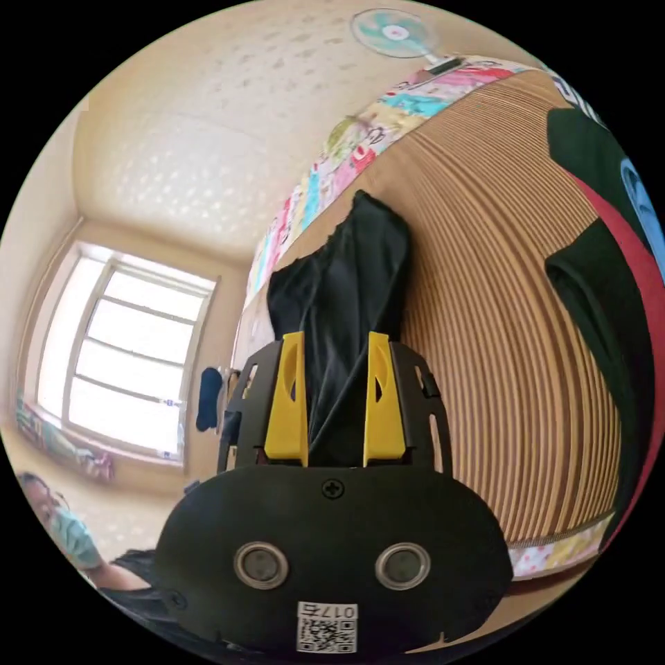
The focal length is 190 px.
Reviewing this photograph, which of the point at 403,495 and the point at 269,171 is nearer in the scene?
the point at 403,495

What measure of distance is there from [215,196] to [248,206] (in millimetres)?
301

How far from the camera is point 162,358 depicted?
1.449 m

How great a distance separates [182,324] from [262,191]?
149.0 centimetres

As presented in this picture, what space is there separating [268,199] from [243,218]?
0.319 m

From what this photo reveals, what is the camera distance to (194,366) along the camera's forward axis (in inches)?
59.96

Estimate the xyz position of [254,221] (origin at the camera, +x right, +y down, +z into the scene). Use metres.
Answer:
(-0.688, -1.029, 1.417)

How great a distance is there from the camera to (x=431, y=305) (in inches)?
9.24

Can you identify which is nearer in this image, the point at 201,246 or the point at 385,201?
the point at 385,201

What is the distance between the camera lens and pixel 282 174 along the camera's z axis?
1.038 meters

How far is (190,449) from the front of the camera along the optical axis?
4.227ft

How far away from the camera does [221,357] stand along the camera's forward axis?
167.0 cm

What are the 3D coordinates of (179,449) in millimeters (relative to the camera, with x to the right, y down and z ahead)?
(-1407, 993, 1251)

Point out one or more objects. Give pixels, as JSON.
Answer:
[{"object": "mat", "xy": [485, 312]}, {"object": "pants", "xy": [346, 298]}, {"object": "window", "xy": [125, 361]}, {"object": "fan", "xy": [393, 32]}]

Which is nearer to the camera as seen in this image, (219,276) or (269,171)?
(269,171)

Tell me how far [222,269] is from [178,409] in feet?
4.924

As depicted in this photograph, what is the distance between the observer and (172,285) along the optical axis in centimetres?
164.4

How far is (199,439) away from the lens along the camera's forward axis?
1.366 m
